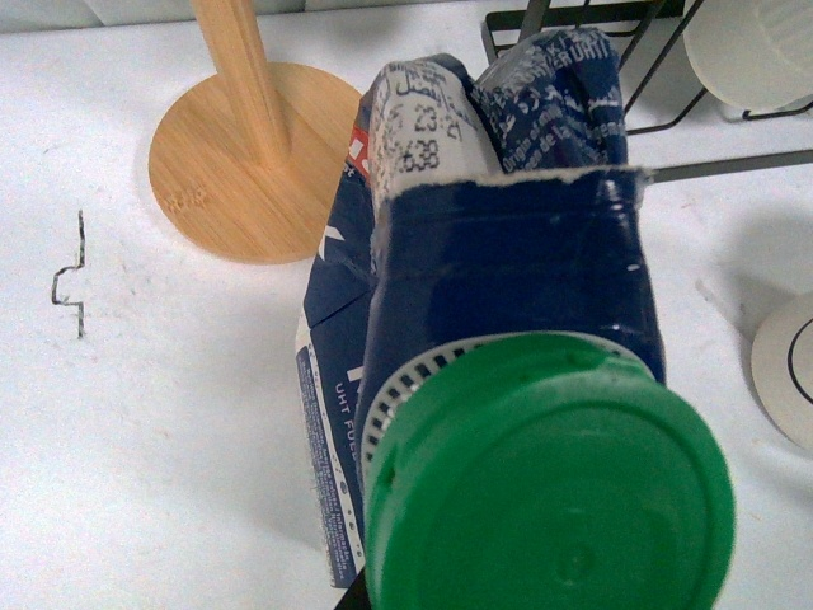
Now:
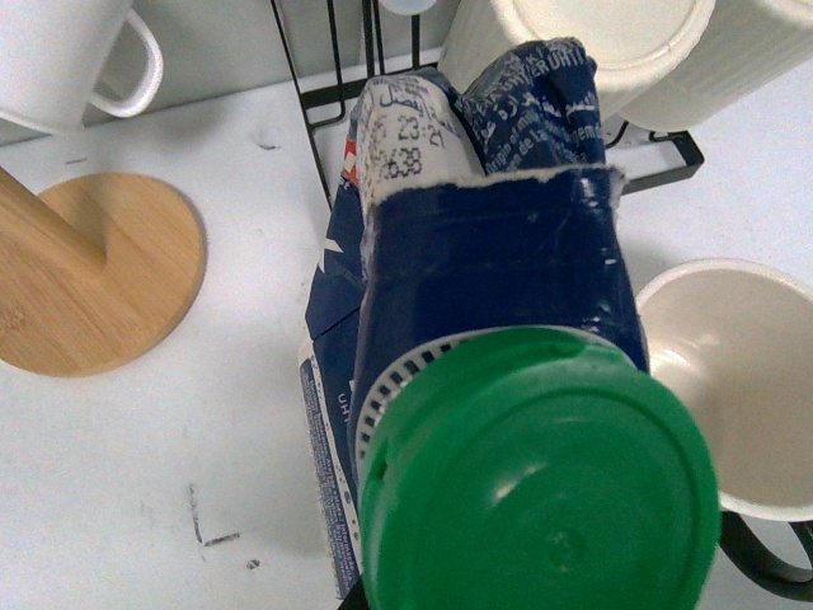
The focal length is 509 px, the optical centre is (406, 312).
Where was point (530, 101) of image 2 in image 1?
moved
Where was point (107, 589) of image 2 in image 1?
[294, 473]
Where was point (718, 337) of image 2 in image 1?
out of view
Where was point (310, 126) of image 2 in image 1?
[492, 49]
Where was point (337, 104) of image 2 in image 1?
[517, 31]
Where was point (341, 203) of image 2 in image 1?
on the gripper
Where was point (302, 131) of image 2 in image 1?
[480, 53]
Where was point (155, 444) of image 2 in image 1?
hidden
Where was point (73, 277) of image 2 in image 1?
[261, 162]
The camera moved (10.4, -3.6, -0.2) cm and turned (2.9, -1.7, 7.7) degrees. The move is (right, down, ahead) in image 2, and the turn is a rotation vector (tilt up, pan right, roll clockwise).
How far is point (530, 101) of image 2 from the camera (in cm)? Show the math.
Match in image 1: it moved, so can't triangulate
Estimated depth ≈ 6.3 cm
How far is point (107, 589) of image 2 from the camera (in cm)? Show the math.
Match in image 1: (294, 473)
Lens distortion: small
Corrected for the turn = (294, 473) rotated by (-2.9, 1.7, -7.7) degrees = (332, 514)
Parallax in x = 332 - 107 = 225 px
Pixels from centre = 332 - 406 = -74 px
Depth = (focal length × move right - pixels from centre × move ahead) / parallax = (509 × 10.4 - (-74) × (-0.2)) / 225 = (5293.6 - 14.8) / 225 = 5278.8 / 225 = 23.5 cm
